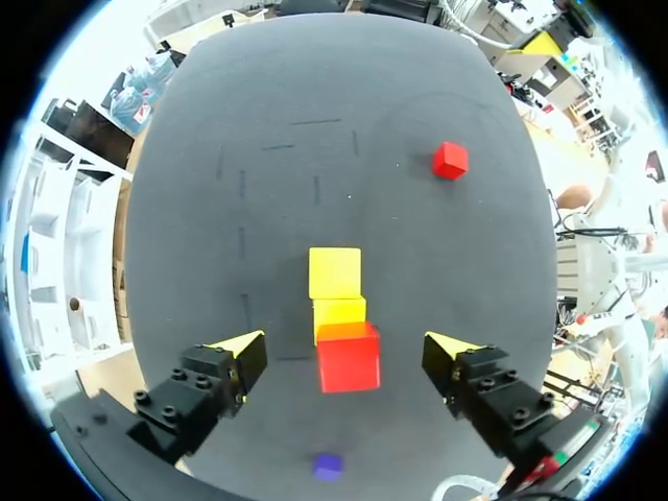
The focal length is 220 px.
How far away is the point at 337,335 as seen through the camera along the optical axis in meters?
0.103

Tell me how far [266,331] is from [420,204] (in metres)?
0.215

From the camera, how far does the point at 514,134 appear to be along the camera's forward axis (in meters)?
0.251

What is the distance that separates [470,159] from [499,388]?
28.2cm

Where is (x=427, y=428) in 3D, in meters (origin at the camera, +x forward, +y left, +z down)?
(0.210, -0.112, 0.233)

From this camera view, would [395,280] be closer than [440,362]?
No

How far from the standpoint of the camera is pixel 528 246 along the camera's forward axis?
236 millimetres

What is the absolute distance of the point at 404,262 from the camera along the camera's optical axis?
22.3cm

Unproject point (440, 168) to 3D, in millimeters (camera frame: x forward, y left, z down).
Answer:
(217, -110, -98)

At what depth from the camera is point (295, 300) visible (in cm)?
21.4

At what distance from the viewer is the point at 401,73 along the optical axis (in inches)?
9.61

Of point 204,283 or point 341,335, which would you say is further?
point 204,283

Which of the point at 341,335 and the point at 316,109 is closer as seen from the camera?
the point at 341,335

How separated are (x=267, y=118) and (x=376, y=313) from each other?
0.266m

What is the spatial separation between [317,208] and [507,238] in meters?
0.248

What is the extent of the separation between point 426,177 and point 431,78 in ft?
0.657

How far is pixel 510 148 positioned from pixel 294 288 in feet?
1.250

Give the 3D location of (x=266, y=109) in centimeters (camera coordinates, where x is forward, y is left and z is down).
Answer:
(22.7, 10.0, -19.0)

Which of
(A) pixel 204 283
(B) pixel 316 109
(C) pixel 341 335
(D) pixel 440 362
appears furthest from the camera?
(B) pixel 316 109

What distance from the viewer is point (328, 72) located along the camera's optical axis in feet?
0.778

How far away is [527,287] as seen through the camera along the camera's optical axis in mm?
232

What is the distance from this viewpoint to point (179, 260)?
20.8cm

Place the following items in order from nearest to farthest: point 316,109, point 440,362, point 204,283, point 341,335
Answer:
point 440,362
point 341,335
point 204,283
point 316,109
